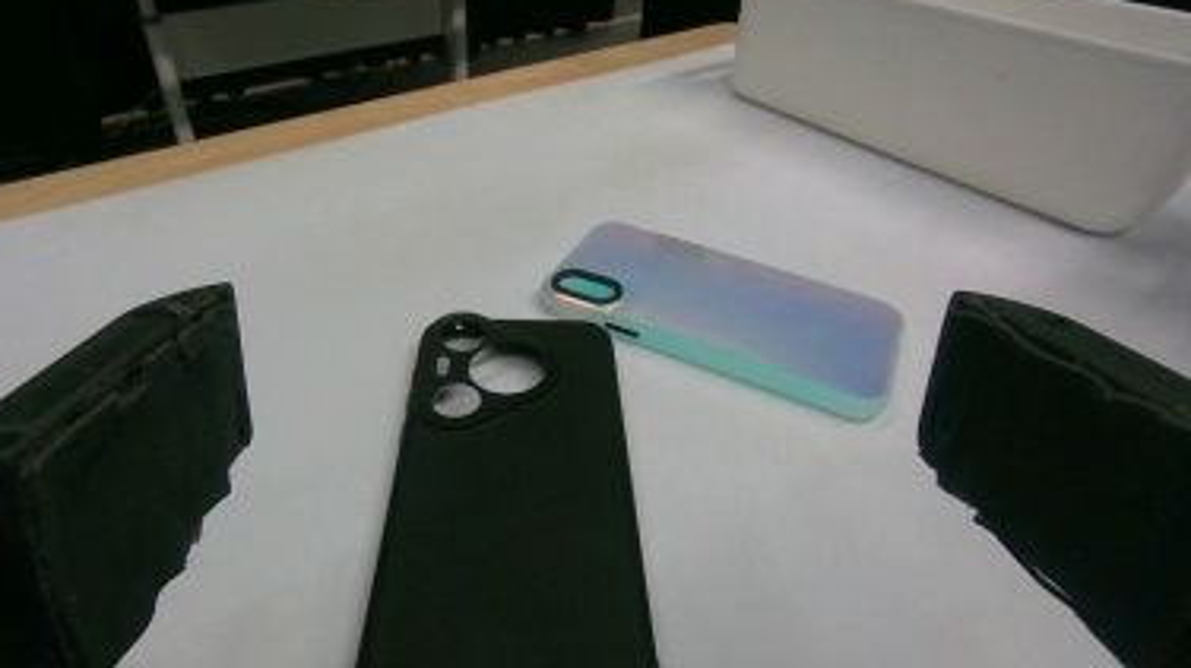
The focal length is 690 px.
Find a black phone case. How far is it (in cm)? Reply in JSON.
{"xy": [508, 571], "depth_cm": 19.5}
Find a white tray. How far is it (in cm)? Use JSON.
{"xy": [1002, 80], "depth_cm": 36.5}
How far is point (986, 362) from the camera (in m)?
0.08
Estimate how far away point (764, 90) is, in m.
0.49
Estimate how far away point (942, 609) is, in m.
0.20
